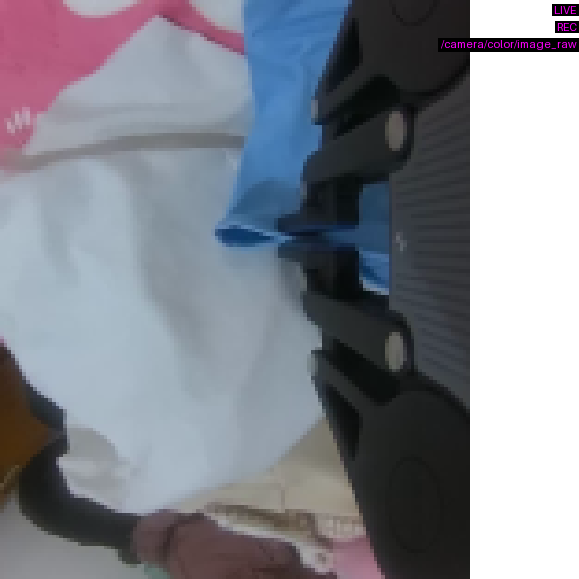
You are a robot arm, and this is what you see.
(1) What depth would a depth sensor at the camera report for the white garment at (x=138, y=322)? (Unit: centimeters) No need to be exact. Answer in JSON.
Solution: {"value_cm": 17}
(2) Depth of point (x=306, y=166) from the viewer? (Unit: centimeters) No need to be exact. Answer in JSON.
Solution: {"value_cm": 9}
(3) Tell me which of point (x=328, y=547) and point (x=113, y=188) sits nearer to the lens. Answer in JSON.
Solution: {"value": "point (x=113, y=188)"}
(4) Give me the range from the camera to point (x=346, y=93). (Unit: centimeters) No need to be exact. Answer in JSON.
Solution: {"value_cm": 7}
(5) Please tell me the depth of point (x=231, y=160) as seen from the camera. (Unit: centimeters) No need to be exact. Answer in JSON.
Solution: {"value_cm": 16}
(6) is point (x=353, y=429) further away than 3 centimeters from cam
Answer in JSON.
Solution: {"value": true}
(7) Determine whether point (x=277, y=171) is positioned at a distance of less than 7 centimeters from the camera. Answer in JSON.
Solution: {"value": false}
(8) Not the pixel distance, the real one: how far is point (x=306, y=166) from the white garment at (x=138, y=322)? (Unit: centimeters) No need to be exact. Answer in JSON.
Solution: {"value_cm": 11}
